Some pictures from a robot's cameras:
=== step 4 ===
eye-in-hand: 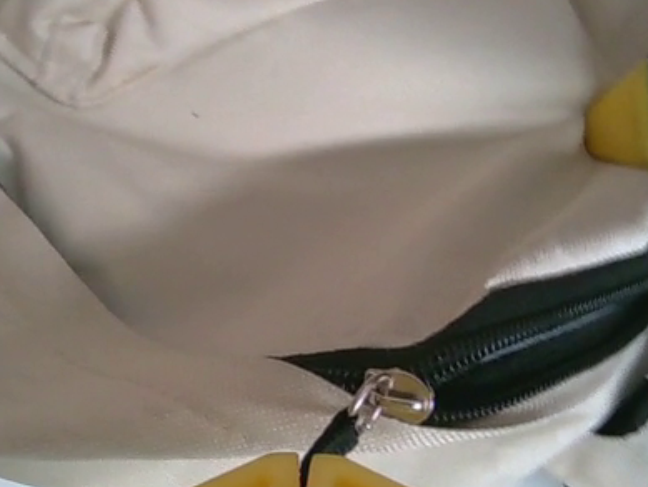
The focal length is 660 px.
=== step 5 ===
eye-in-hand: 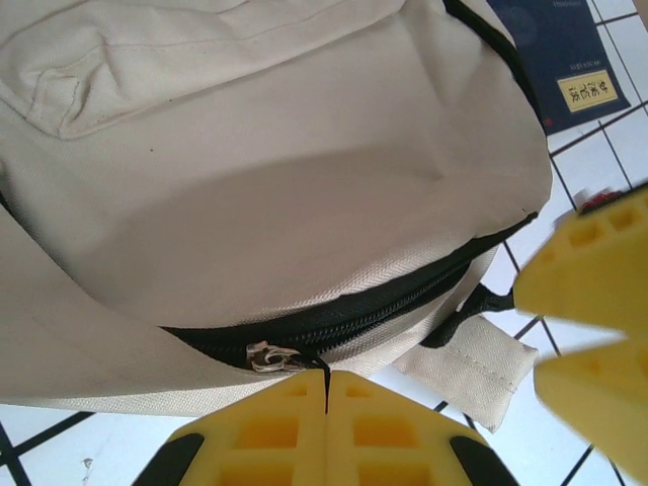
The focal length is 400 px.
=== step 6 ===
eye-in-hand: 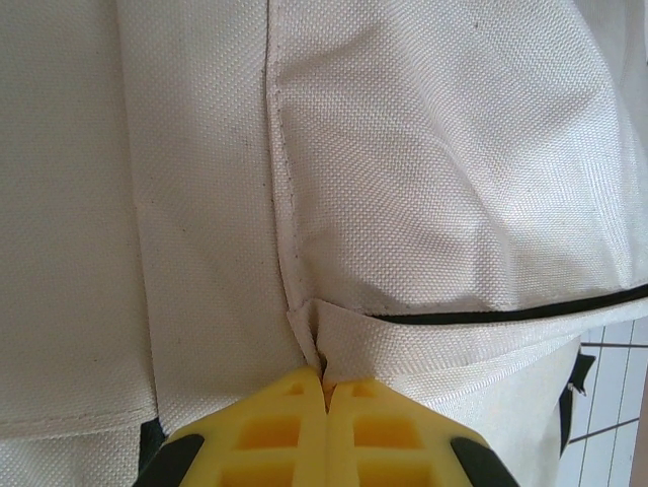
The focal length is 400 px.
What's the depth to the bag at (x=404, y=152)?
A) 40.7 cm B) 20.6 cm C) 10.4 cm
C)
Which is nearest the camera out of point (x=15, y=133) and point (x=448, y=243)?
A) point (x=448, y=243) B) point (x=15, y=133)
B)
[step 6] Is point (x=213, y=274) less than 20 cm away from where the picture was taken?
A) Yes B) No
A)
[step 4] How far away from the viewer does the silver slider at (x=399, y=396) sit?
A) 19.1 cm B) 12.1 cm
B)
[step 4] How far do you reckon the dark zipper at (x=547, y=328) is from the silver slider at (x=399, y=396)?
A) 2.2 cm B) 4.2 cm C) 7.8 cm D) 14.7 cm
B)
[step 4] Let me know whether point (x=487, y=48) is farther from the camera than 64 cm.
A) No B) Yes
A)
